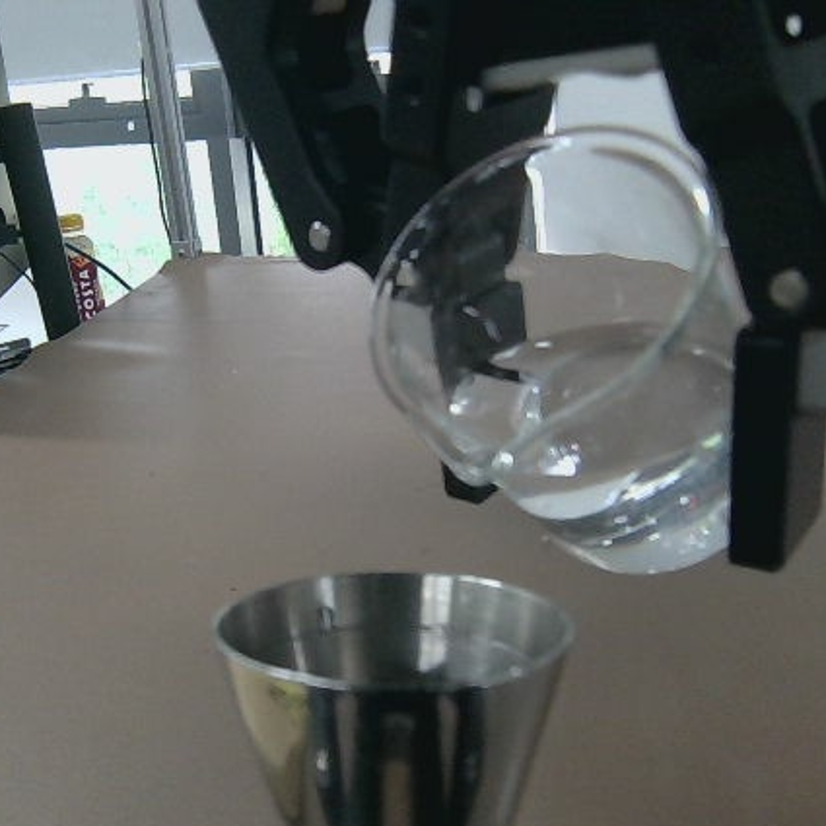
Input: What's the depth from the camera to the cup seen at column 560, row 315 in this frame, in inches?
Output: The estimated depth of the cup seen at column 560, row 315 from the camera is 5.1 inches.
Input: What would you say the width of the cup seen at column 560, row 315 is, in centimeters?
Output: The cup seen at column 560, row 315 has a width of 5.0 centimeters.
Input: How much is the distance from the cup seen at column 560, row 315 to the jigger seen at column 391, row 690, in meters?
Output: The distance from the cup seen at column 560, row 315 to the jigger seen at column 391, row 690 is 0.063 meters.
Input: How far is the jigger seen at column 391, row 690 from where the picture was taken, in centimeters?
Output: The estimated depth of the jigger seen at column 391, row 690 from the camera is 9.8 centimeters.
